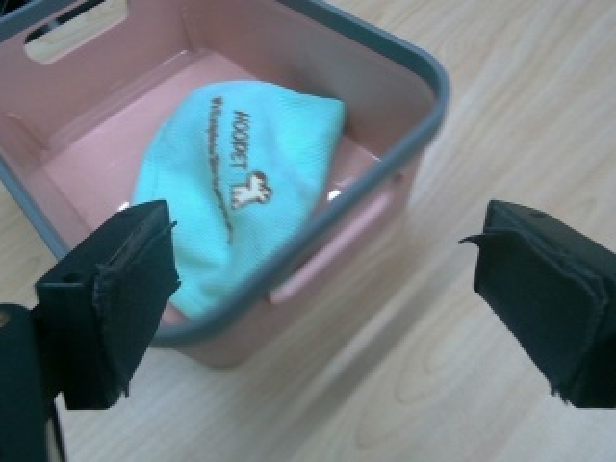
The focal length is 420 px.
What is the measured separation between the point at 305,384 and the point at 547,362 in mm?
157

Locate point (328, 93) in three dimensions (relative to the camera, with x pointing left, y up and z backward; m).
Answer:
(-0.014, 0.095, -0.288)

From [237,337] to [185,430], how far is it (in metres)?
0.06

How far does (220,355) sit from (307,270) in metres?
0.06

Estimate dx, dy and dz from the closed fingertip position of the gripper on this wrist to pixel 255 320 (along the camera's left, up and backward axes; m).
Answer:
(0.032, -0.040, -0.084)

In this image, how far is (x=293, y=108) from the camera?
0.887ft

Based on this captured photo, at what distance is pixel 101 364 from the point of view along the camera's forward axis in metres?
0.07

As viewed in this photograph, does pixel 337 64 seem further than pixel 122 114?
No

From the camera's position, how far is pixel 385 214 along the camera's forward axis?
0.801 ft

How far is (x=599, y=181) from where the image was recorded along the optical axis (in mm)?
269

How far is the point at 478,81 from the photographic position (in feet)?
1.06

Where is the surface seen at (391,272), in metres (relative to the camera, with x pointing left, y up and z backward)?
(-0.049, -0.024, -0.248)

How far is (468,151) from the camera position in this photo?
11.43 inches

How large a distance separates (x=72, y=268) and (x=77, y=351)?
1.4 cm

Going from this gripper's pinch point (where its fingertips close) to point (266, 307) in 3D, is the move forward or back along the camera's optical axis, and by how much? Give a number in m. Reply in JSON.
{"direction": "forward", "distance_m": 0.083}

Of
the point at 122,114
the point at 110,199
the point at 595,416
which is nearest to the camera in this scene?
the point at 595,416

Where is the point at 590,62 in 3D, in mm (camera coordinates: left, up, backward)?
(-216, 129, -324)

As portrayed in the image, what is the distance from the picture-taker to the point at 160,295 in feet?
0.30

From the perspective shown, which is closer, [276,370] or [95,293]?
[95,293]

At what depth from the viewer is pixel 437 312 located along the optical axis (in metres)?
0.23

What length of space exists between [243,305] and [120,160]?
0.673 feet

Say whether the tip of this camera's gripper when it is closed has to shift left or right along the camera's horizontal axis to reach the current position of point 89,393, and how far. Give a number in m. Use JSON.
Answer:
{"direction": "left", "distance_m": 0.045}

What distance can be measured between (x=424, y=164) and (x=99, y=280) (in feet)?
0.83

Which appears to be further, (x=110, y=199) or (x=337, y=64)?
(x=110, y=199)

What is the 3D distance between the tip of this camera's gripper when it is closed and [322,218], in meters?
0.06

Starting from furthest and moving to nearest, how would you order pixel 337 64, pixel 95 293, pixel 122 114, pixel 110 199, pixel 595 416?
pixel 122 114 → pixel 110 199 → pixel 337 64 → pixel 595 416 → pixel 95 293

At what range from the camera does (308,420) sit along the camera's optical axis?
0.21 metres
